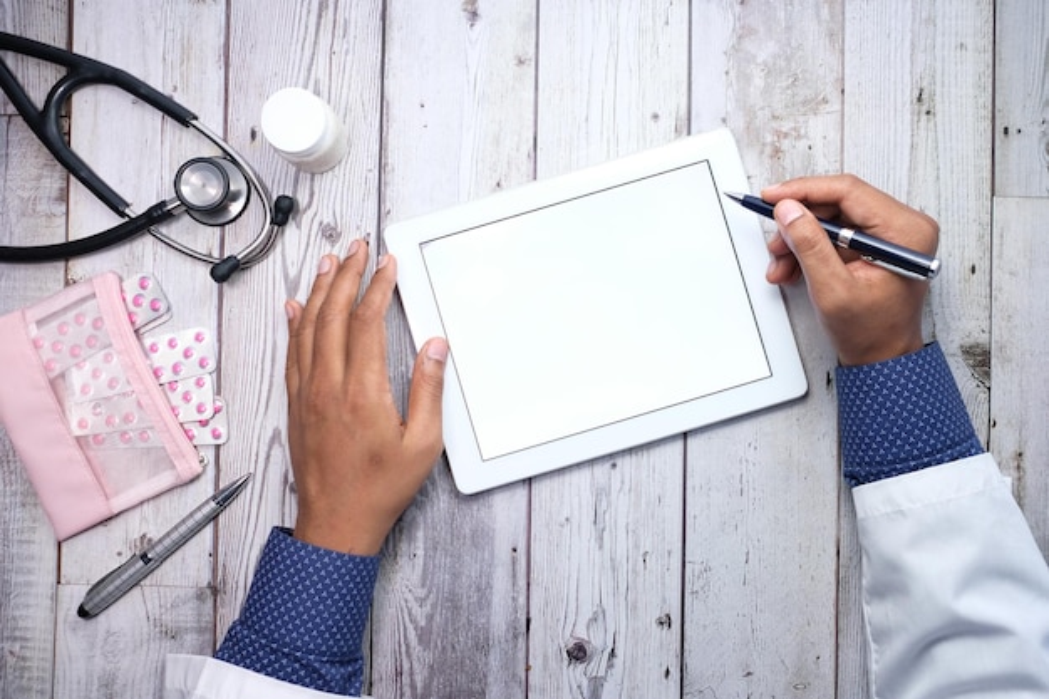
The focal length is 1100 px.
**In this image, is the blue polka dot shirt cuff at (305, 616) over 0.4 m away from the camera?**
yep

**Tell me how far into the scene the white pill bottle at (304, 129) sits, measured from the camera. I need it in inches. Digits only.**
27.7

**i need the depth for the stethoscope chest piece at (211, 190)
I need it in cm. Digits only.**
73.2

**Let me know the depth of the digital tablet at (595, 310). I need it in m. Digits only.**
0.722

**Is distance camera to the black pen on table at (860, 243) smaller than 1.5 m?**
yep

